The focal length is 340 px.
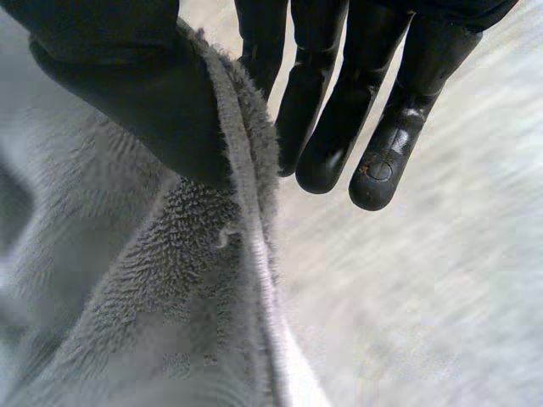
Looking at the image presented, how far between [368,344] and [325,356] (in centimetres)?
9.2

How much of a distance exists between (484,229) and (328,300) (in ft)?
1.035

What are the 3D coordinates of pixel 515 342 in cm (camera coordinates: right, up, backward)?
(41.9, -24.2, -56.2)

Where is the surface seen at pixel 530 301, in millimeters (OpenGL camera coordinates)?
(441, -170, -557)

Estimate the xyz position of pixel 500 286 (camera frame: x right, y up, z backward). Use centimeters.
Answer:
(40.2, -14.8, -57.4)

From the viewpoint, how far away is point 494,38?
597 millimetres

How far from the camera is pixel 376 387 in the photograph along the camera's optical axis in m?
0.640

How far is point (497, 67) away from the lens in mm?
593

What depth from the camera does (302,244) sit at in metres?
0.709

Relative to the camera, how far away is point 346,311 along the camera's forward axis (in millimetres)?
668

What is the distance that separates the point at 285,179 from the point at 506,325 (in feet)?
1.582

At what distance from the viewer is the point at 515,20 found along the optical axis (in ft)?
1.926

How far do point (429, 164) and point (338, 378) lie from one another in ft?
1.500

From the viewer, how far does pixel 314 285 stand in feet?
2.280

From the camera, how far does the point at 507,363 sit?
1.853ft

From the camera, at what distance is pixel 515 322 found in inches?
22.18

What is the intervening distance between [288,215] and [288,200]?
0.108 feet

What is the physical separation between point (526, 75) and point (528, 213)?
0.786ft
